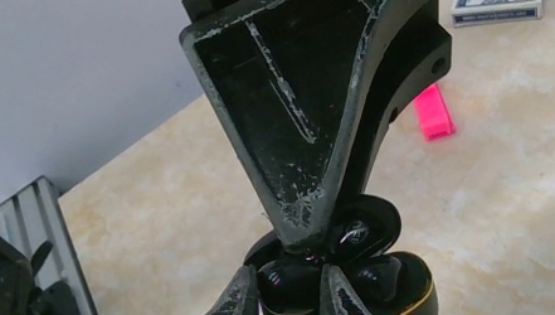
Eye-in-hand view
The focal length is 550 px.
Prompt: Which is nearer to the camera, would you say: the point at (x=388, y=185) or the point at (x=308, y=236)?
Response: the point at (x=308, y=236)

Prompt: Quick one: the point at (x=295, y=53) or the point at (x=379, y=261), which is farther out from the camera?
Response: the point at (x=295, y=53)

Prompt: Distance of the point at (x=283, y=121) relative to the point at (x=379, y=261)? No need to be exact. Say it as you would aloud.
Response: five centimetres

Prompt: Give an estimate of the distance between the point at (x=239, y=228) and the point at (x=295, y=53). No need to be exact. Say it as you would aloud.
Response: thirty-four centimetres

Prompt: need distance the point at (x=353, y=88) to the point at (x=388, y=185)
No need to be exact. Say it as you would aloud.
Response: thirty-one centimetres

Prompt: Can you tell if the point at (x=239, y=228) is closer to the camera than the point at (x=283, y=121)?
Response: no

Prompt: What's the distance to the point at (x=353, y=88) from the camera position? No need to be exact. Say it as you would aloud.
Response: eighteen centimetres

